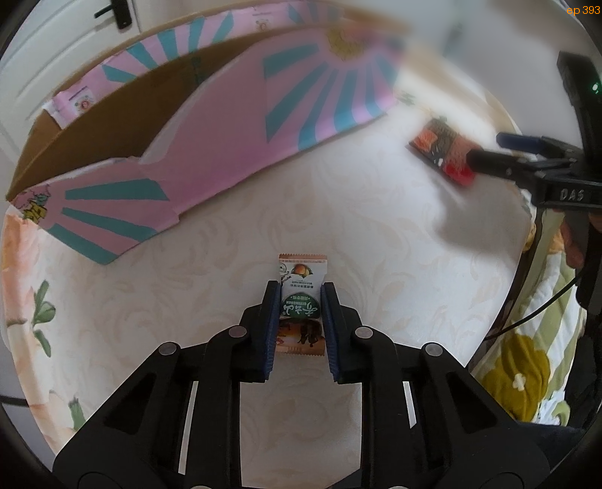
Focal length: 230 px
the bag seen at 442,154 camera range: 17.5 cm
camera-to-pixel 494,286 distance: 13.1 cm
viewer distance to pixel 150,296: 12.5 cm
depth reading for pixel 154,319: 11.9 cm
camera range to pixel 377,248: 14.5 cm
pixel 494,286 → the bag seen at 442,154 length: 12.4 cm
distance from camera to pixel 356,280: 13.5 cm
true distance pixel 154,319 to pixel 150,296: 1.6 cm
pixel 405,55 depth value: 26.4 cm
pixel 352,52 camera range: 12.2 cm
